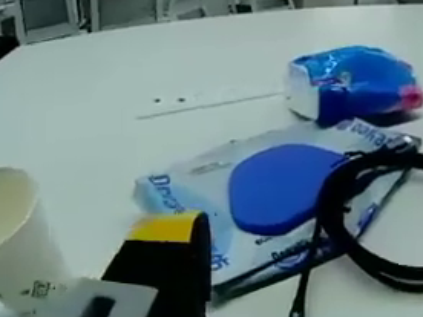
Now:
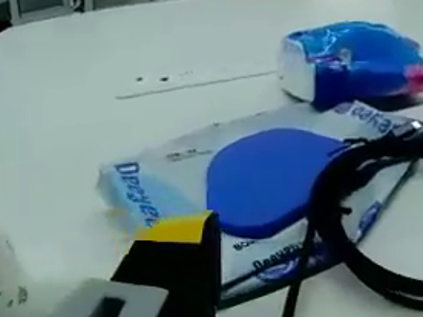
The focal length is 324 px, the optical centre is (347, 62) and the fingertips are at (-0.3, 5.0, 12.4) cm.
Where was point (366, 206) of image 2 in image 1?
[365, 207]
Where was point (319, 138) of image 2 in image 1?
[324, 152]
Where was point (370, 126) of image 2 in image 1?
[367, 140]
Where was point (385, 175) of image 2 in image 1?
[380, 182]
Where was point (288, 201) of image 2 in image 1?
[298, 204]
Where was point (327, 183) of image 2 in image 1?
[330, 189]
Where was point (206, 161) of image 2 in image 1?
[227, 173]
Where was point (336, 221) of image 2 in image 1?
[339, 219]
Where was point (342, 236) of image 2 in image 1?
[344, 232]
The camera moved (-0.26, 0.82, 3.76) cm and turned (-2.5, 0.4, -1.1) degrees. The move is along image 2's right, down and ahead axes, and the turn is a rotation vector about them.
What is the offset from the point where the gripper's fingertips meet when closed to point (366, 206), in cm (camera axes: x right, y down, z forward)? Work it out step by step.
Match in image 1: (365, 207)
Lens distortion: too large to triangulate
Depth ≈ 18.4 cm
Right of the camera ≈ 1.2 cm
Down from the camera ≈ 8.8 cm
From the fingertips = (right, down, depth) − fingertips = (1.2, 8.8, 18.4) − (-0.3, 5.0, 12.4) = (1.5, 3.8, 6.0) cm
Between the fingers? no
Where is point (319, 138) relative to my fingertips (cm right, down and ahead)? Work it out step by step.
Match in image 1: (324, 152)
Lens distortion: small
With the camera's turn undone = (324, 152) rotated by (2.5, -0.4, 1.1) degrees = (320, 137)
Shift in x = 320 − 319 = 1 px, too small to triangulate
Depth ≈ 23.8 cm
Right of the camera = (x − centre x) × depth ÷ focal length = (319 − 347) × 23.8 ÷ 324 = -2.1 cm
Down from the camera = (y − centre y) × depth ÷ focal length = (138 − 62) × 23.8 ÷ 324 = 5.6 cm
From the fingertips = (right, down, depth) − fingertips = (-2.1, 5.6, 23.8) − (-0.3, 5.0, 12.4) = (-1.8, 0.6, 11.4) cm
Between the fingers? no
